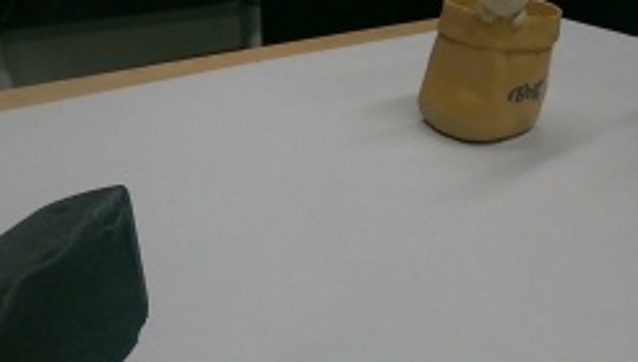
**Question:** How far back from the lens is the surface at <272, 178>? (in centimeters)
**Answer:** 31.5 centimeters

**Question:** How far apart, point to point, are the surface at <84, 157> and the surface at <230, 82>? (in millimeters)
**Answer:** 152 millimeters

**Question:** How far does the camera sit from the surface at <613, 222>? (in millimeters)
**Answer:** 276 millimeters

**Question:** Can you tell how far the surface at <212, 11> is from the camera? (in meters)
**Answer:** 1.935 meters

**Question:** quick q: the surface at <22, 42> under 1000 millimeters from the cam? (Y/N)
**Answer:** N

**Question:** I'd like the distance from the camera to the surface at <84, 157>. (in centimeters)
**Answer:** 33.6 centimeters

